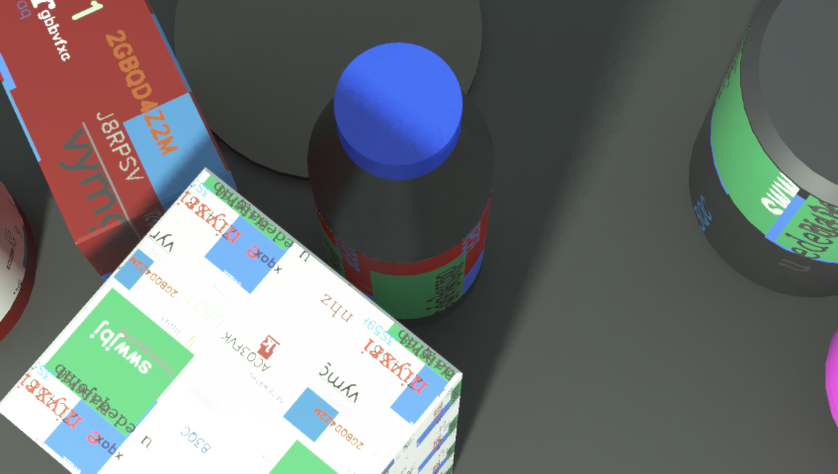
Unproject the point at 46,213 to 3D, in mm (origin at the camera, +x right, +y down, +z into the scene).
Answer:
(-117, -7, 598)

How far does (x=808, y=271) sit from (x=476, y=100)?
0.121m

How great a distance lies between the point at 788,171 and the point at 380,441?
15.5 centimetres

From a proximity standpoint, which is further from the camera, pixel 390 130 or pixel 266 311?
pixel 390 130

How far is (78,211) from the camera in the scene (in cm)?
42.6

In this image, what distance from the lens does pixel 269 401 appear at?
39.1 cm

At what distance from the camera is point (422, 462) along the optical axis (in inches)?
17.98

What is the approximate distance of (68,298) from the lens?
59.1 centimetres

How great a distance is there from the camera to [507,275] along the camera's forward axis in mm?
592

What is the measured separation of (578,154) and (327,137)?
146mm

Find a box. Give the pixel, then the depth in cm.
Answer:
(105, 117), 43.1 cm

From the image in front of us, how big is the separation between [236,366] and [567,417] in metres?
0.209

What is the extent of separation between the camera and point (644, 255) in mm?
594

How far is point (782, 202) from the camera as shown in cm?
50.8

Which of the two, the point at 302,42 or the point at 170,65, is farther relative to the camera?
the point at 302,42

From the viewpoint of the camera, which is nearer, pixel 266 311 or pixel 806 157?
pixel 266 311

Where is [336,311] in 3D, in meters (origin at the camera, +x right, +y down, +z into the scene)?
(-0.017, 0.015, 0.395)

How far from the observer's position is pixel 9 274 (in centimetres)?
56.1
